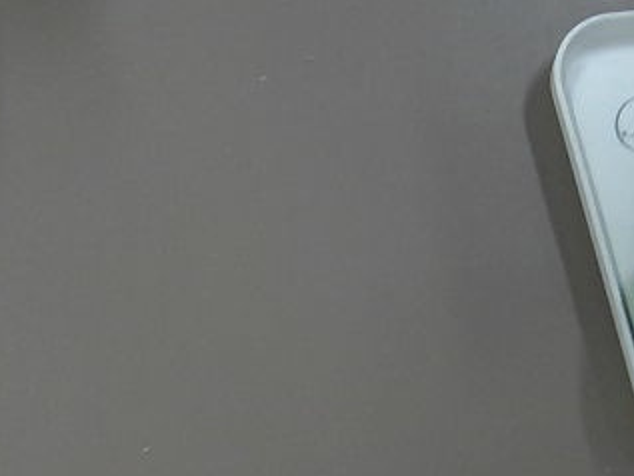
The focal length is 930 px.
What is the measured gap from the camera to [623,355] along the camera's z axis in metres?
0.382

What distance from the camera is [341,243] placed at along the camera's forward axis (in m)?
0.380

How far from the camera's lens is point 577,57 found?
41.9 cm

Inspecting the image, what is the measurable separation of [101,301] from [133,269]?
0.057 ft

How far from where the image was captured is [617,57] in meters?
0.425

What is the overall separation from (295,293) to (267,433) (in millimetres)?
56

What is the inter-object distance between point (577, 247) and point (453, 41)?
0.352ft

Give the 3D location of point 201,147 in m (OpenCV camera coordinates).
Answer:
(-0.047, -0.037, 0.384)

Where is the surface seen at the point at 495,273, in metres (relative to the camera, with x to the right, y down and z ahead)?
(0.075, 0.015, 0.386)

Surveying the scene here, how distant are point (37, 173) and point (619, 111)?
0.252 m

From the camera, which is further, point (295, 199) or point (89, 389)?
point (295, 199)

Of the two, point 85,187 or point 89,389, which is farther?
point 85,187

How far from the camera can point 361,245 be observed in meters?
0.381

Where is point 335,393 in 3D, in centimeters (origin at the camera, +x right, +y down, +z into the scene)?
(0.7, 6.0, 36.1)

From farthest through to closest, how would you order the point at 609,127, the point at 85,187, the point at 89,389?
the point at 609,127
the point at 85,187
the point at 89,389

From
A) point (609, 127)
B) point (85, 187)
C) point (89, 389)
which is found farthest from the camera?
point (609, 127)

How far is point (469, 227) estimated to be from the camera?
0.391m

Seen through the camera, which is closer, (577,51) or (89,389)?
(89,389)

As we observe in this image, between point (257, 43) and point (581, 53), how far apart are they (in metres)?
0.146

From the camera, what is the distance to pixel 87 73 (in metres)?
0.387

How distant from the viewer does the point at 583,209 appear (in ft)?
1.316

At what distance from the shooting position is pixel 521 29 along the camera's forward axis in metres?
0.424

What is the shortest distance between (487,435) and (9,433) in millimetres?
180
